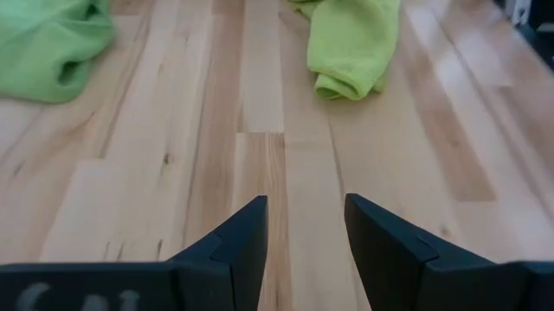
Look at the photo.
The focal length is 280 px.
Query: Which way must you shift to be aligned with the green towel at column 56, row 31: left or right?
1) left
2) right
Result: 1
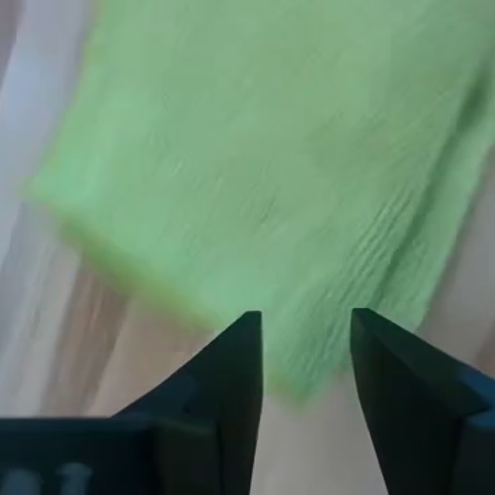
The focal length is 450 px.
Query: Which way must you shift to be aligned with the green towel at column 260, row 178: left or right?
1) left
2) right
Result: 1
